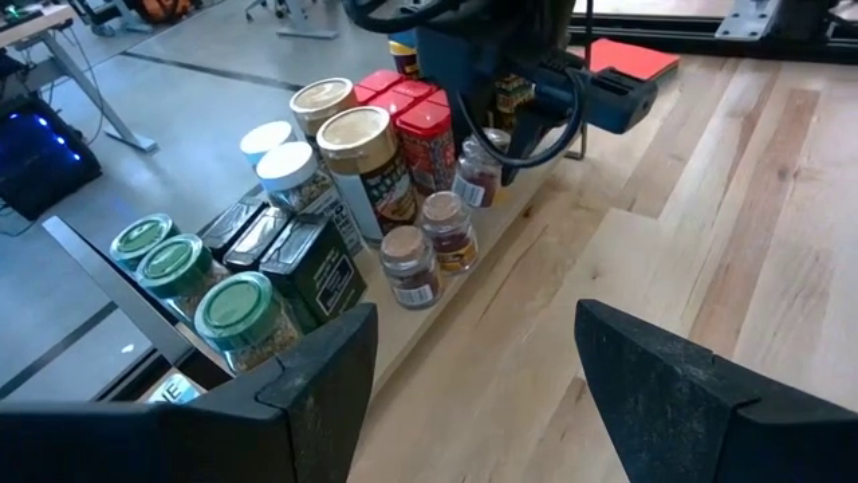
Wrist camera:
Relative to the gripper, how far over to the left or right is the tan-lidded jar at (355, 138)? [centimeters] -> Roughly 7 centimeters to the left for the tan-lidded jar at (355, 138).
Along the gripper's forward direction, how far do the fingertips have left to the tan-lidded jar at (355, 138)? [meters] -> Approximately 0.23 meters.
